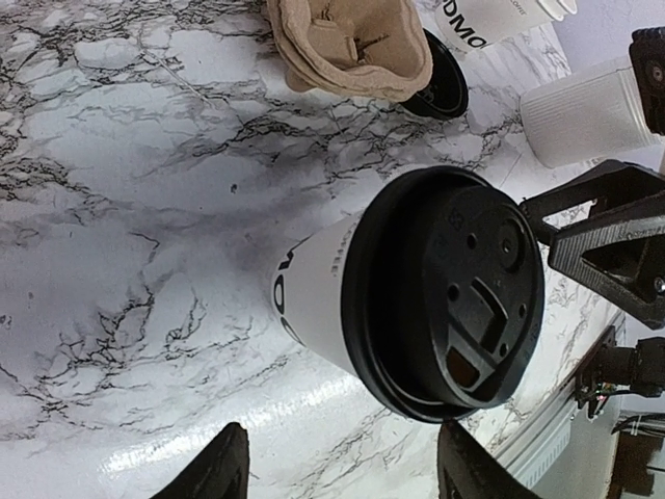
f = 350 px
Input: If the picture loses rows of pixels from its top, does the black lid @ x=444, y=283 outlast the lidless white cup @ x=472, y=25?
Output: Yes.
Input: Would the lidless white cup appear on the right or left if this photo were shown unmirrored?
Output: Right.
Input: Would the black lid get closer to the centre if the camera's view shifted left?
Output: No.
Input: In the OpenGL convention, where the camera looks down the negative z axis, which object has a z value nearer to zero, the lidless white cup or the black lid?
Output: The black lid.
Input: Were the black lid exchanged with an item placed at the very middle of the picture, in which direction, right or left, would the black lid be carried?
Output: Left.
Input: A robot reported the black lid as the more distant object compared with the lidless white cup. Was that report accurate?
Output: No.
